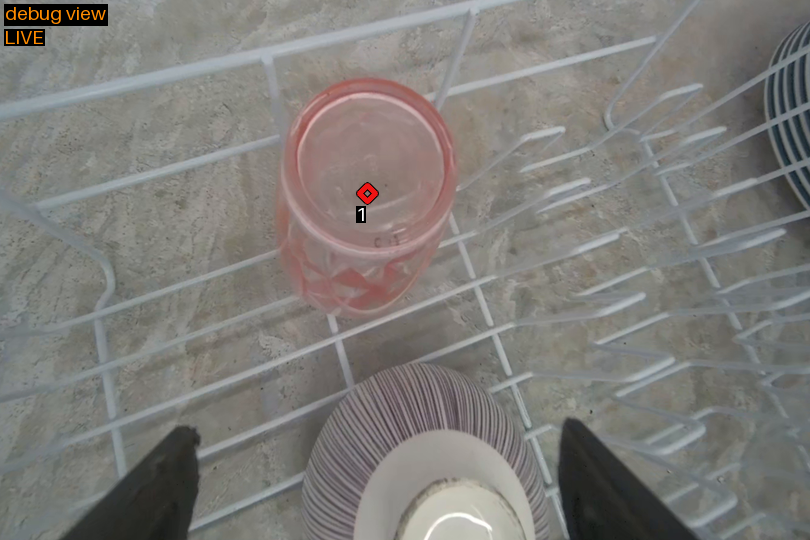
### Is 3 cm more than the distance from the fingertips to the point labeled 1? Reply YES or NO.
NO

